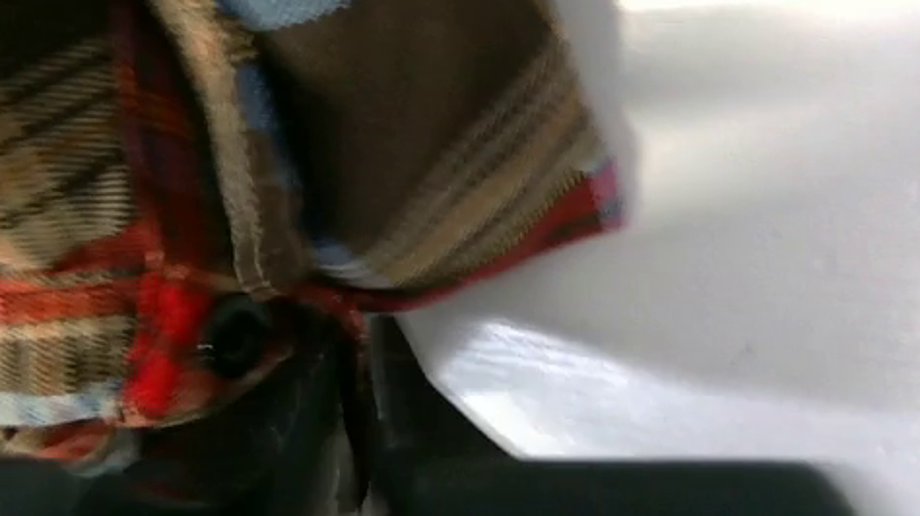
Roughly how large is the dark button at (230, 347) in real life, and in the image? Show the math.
Actual size ~ 1.2 cm
Endpoints: (218, 373), (253, 301)
Size in the image = sqrt((253 - 218)**2 + (373 - 301)**2) = 80 px
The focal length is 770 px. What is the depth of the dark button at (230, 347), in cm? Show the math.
Depth = focal length * actual size / size in the image = 770 * 1.2 / 80 = 11.6 cm
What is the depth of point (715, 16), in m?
0.112
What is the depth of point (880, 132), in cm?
10.7
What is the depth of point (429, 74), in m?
0.114
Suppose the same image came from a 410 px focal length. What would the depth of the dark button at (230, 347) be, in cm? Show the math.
Depth = focal length * actual size / size in the image = 410 * 1.2 / 80 = 6.2 cm
